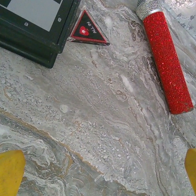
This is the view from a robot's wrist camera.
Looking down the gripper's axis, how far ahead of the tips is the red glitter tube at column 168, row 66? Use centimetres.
21.2
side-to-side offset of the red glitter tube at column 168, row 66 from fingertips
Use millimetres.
115 right
